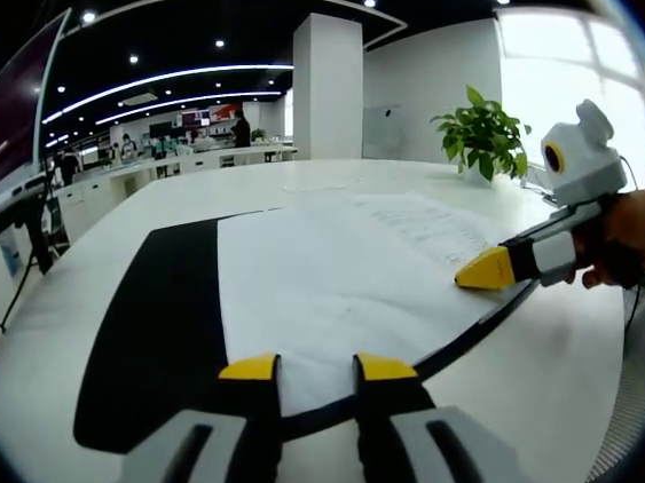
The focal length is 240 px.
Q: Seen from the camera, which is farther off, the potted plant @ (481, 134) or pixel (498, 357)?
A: the potted plant @ (481, 134)
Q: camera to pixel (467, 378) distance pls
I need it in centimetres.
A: 10.3 cm
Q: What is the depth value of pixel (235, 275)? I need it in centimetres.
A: 19.8 cm
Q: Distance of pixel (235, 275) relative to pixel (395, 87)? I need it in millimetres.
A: 3776 mm
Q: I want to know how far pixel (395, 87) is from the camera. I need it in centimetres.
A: 293.6 cm
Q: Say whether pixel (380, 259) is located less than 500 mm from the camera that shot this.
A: yes
